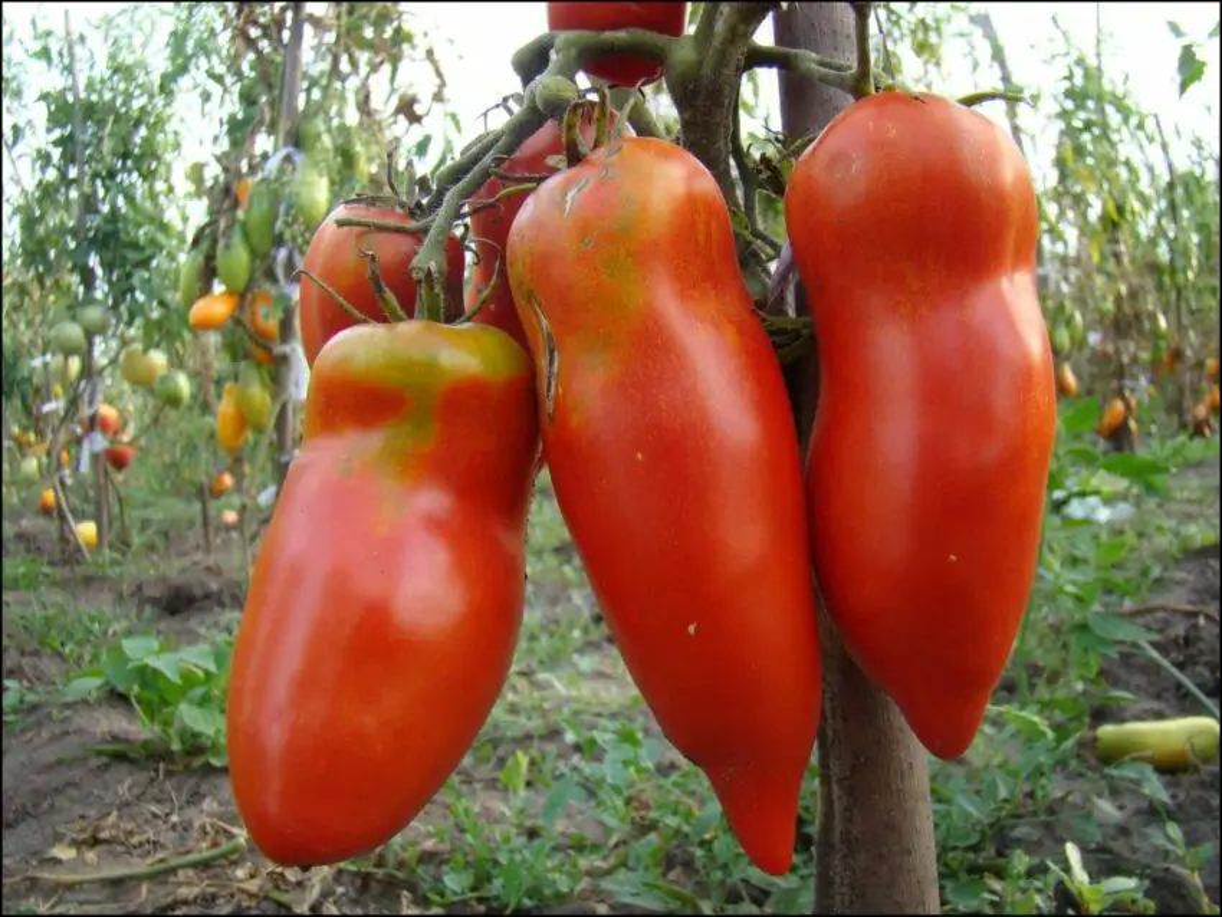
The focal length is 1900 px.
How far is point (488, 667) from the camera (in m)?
0.351
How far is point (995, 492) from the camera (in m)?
0.339
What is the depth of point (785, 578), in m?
0.344
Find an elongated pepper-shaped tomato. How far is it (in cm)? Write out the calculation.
Location: (676, 466)
Endpoints: (601, 150), (779, 868)
Apparent span = sqrt((779 - 601)^2 + (868 - 150)^2) = 740 px
Physical span: about 13.5 cm
Distance from the camera = focal length * physical span / apparent span = 1900 * 13.5 / 740 = 34.7 cm
